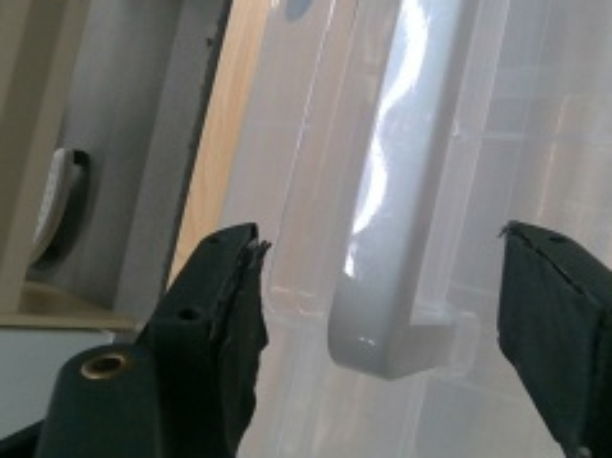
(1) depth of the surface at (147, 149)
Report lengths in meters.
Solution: about 1.669 meters
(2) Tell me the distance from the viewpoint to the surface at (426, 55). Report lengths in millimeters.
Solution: about 102 millimeters
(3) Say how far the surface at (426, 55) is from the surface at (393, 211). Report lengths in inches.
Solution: about 1.2 inches
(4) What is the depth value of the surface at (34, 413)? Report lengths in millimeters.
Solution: about 1369 millimeters
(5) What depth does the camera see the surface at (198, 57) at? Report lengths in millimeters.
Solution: about 1583 millimeters
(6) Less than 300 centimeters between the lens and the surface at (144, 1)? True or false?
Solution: true
